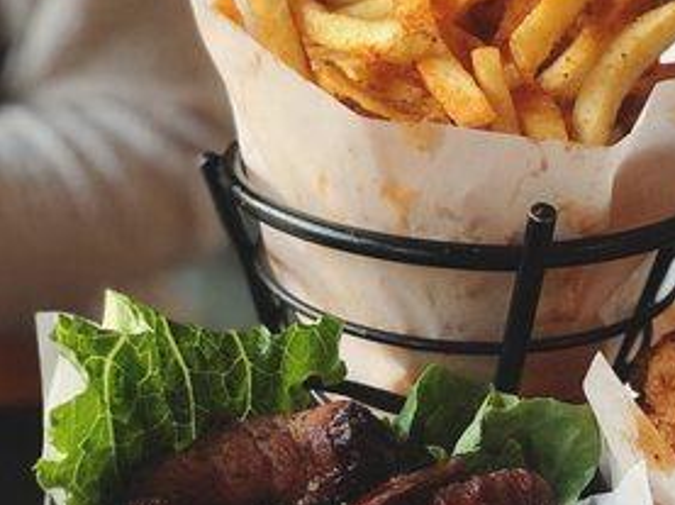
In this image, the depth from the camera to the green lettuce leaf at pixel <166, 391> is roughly 58.0 cm.
